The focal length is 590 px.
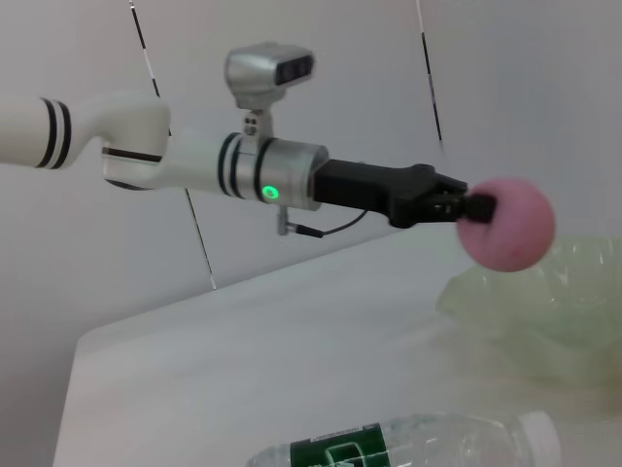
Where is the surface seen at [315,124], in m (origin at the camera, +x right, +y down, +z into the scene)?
(-0.003, -0.171, 0.905)

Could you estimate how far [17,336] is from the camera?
33.25 inches

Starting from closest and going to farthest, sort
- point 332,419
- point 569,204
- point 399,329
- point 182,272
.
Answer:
1. point 332,419
2. point 399,329
3. point 569,204
4. point 182,272

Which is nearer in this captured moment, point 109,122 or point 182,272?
point 109,122

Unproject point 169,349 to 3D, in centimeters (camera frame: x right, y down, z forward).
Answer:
(-17.5, 13.6, 69.8)

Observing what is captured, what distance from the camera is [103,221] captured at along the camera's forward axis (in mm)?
846

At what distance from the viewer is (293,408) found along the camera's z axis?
1.638ft

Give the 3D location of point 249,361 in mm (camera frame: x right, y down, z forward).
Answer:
(-71, 131, 610)

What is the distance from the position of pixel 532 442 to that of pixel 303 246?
25.18 inches

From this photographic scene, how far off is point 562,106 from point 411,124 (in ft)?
0.99

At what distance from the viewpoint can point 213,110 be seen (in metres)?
0.86

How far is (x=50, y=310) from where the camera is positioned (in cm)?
85.0

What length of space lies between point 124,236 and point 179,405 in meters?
0.37

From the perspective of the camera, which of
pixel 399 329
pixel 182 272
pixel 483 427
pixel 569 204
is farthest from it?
pixel 182 272

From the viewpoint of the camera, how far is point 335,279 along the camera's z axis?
79.6 centimetres

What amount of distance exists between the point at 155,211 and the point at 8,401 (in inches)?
13.64

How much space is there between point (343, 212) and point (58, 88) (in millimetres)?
448

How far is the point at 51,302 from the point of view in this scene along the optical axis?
2.783 ft

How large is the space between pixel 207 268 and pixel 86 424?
36.6 centimetres

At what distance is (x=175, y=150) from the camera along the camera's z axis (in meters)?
0.52

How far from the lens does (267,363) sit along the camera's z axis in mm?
594

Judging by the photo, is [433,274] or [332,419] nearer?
[332,419]
